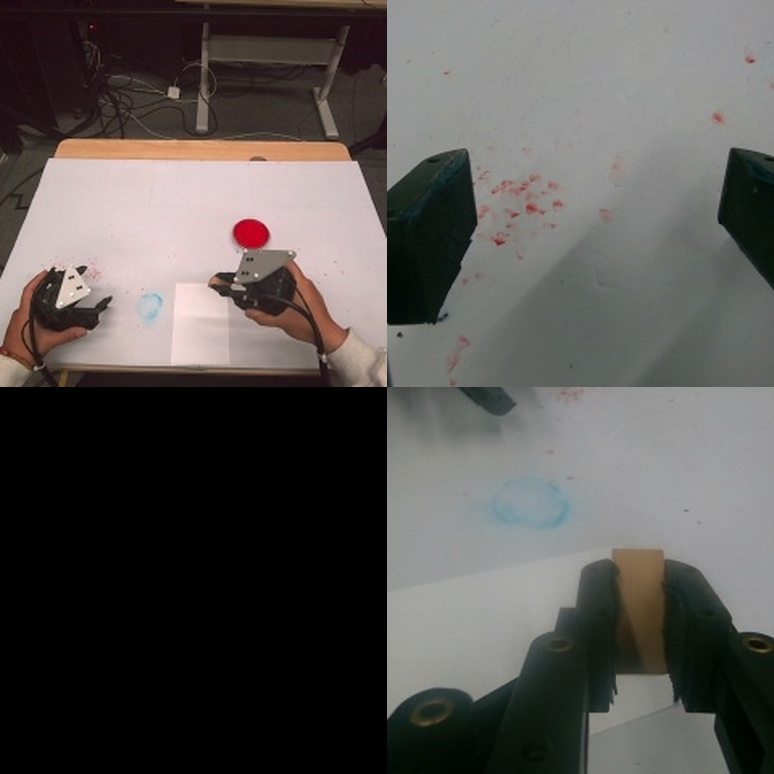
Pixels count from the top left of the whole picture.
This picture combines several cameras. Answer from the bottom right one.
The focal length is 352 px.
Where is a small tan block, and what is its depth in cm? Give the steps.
Pixel: (639, 599)
Edges: (638, 548), (640, 672)
Size in pixels = sqrt((640 - 638)**2 + (672 - 548)**2) = 124 px
Actual size ~ 3.7 cm
Depth = focal length * actual size / size in pixels = 352 * 3.7 / 124 = 10.5 cm
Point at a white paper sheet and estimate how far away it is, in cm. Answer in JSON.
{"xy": [461, 629], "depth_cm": 18.0}
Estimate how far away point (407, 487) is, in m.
0.221
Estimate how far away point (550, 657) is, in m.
0.070
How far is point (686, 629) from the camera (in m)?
0.080
